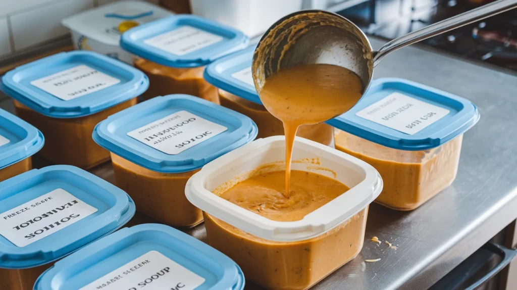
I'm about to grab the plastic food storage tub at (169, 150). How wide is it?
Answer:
approx. 129 mm
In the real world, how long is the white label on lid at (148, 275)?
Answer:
approx. 99 mm
